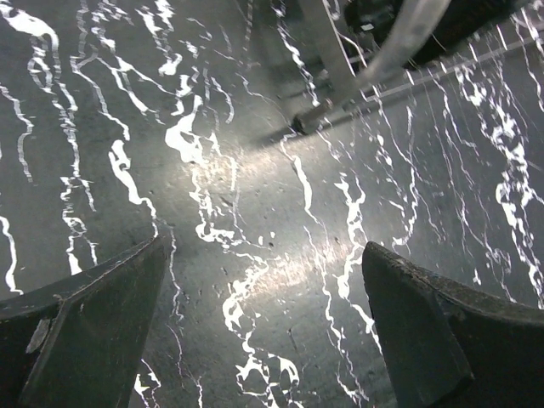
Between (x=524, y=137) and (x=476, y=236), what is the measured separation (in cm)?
13.4

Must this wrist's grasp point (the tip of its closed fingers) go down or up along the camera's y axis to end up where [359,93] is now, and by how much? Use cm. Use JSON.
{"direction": "up", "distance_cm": 9.1}

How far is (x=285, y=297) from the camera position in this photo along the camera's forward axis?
0.973ft

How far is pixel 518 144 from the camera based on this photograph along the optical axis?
375mm

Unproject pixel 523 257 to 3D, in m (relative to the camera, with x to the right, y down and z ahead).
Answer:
(0.292, 0.059, 0.374)

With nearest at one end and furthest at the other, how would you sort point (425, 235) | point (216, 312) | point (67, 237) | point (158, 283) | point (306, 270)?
point (158, 283)
point (67, 237)
point (216, 312)
point (306, 270)
point (425, 235)

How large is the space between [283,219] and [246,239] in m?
0.04

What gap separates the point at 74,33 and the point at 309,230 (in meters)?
0.25

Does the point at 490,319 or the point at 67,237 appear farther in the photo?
the point at 67,237

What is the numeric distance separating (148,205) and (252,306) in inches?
4.82

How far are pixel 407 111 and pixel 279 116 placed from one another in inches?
5.41

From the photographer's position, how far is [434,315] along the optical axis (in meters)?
0.08

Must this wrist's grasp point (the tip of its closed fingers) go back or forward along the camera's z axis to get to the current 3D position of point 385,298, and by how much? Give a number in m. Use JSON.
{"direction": "back", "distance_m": 0.032}

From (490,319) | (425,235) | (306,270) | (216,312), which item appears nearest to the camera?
(490,319)

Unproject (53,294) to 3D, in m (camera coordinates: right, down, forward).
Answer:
(-0.054, 0.022, 0.083)

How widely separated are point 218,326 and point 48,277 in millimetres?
136

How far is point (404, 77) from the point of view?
0.34m

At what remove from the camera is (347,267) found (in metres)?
0.31

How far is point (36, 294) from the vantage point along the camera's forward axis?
0.08 meters

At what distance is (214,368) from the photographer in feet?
0.91

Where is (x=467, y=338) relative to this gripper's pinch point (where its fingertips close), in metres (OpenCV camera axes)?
(0.045, 0.009, -0.079)

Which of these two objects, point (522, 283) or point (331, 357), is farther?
point (522, 283)

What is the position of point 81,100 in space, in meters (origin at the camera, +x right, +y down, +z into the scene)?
(-0.142, -0.081, 0.255)

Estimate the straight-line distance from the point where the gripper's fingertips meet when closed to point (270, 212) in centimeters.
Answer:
14.6

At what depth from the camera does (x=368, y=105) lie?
323mm

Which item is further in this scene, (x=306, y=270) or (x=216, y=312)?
(x=306, y=270)

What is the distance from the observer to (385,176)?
327 mm
